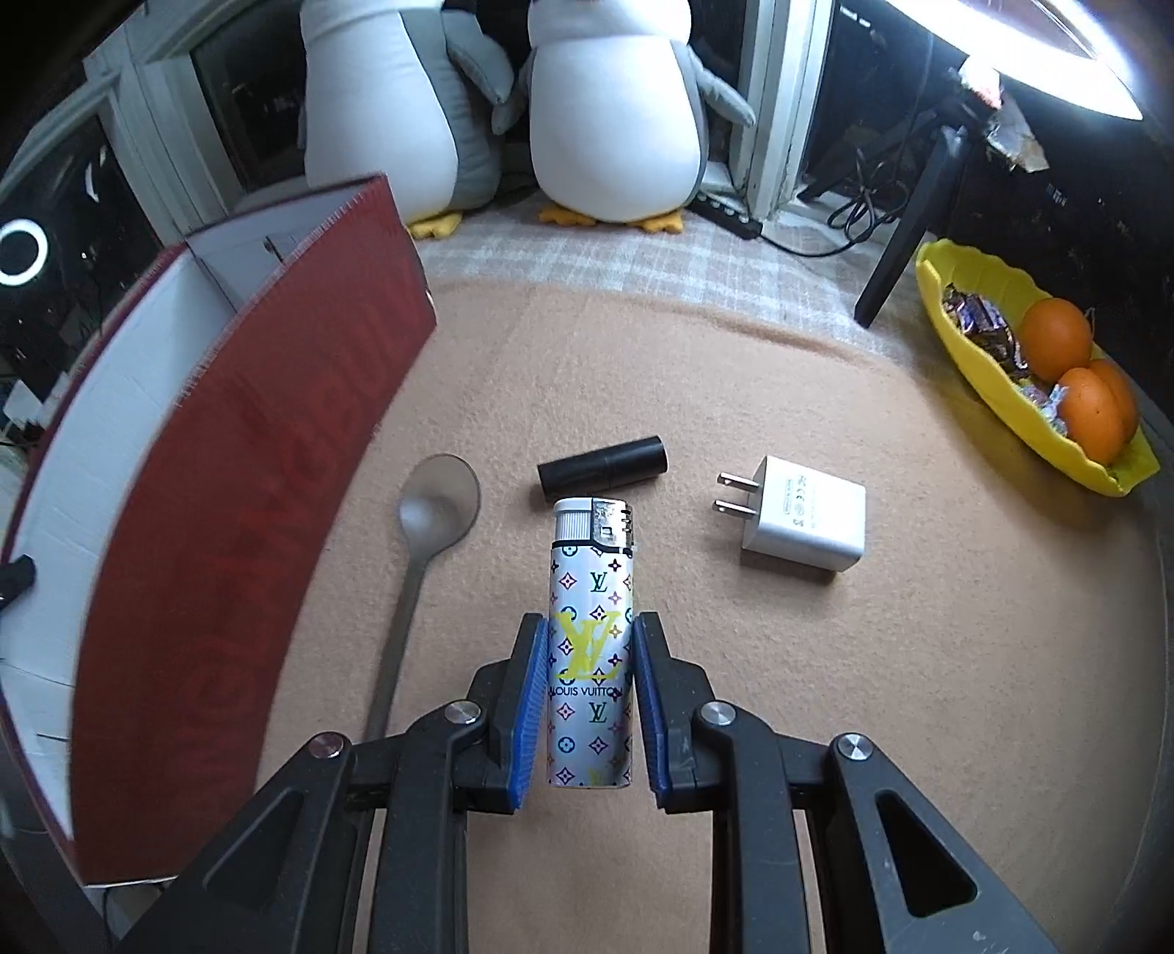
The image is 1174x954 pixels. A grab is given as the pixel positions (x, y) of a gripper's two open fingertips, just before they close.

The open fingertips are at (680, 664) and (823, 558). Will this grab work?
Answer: No

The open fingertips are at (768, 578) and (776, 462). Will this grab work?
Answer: Yes

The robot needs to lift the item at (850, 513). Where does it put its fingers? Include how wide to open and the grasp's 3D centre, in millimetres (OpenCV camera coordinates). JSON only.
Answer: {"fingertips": [[779, 612], [792, 445]], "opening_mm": 79, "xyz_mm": [84, 5, 177]}

